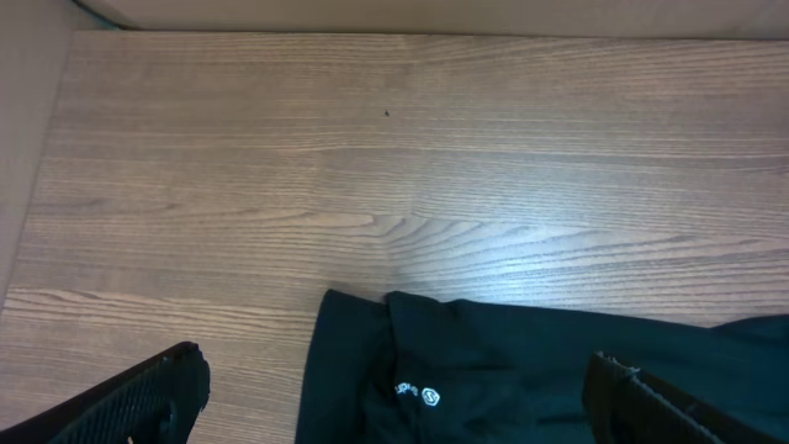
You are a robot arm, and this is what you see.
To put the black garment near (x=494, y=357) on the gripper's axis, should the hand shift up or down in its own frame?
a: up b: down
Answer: b: down
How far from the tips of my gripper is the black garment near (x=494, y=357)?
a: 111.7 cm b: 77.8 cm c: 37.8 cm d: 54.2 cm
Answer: c: 37.8 cm
